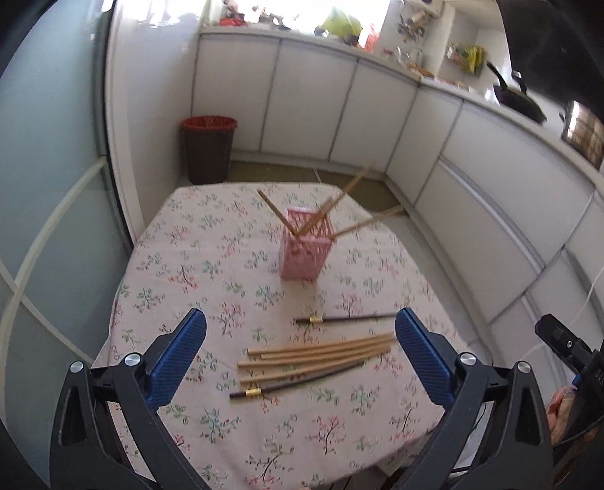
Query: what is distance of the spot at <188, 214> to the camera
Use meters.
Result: 0.471 m.
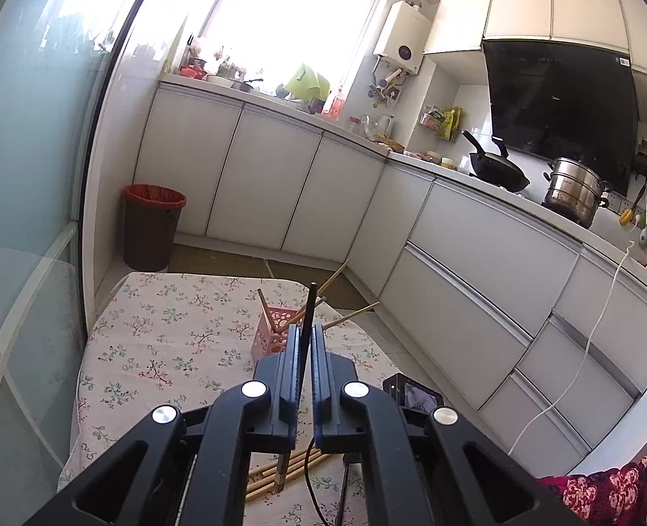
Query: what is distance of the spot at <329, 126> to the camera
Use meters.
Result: 1.264 m.
